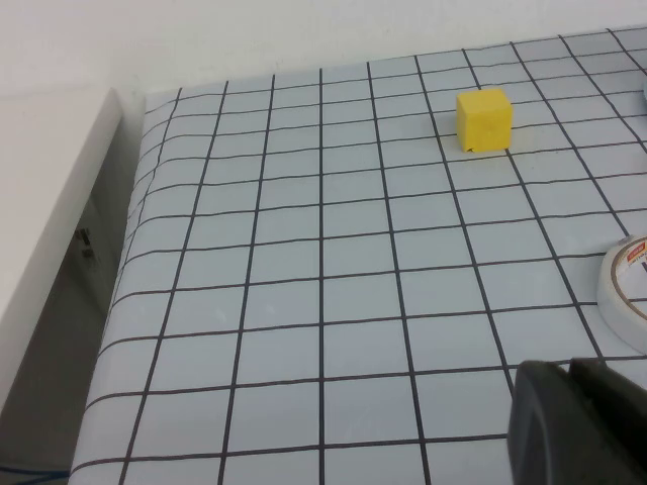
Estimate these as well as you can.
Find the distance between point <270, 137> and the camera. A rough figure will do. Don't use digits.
fifty-five centimetres
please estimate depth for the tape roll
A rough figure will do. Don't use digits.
thirty-five centimetres
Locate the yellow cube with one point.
<482, 119>
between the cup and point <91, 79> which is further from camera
can't see any cup
